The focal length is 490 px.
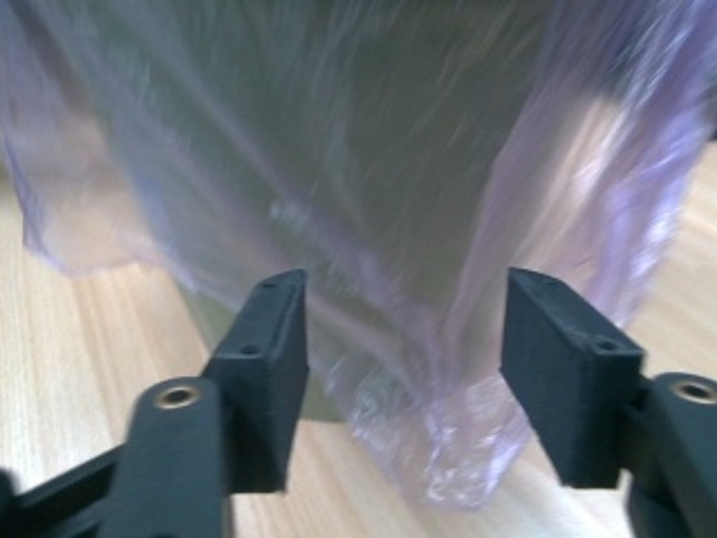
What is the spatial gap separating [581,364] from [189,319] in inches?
9.16

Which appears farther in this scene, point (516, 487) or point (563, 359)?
point (516, 487)

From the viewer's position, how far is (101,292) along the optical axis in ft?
0.94

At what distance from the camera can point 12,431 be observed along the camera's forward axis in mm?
216

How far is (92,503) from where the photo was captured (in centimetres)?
6.3

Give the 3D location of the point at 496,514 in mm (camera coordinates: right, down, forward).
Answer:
(53, 94, 185)

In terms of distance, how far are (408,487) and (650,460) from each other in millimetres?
143

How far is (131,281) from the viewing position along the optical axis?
0.961 ft

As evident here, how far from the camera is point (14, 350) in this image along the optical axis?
0.25 metres

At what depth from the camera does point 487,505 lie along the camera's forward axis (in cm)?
18.8

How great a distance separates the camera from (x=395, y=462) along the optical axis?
198 millimetres

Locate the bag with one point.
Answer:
(339, 169)

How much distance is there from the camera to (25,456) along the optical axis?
207mm

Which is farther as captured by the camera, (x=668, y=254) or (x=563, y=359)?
(x=668, y=254)

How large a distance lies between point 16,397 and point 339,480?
15.9cm

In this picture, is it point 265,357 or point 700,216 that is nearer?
point 265,357

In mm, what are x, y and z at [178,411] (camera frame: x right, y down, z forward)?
(-23, 18, 63)
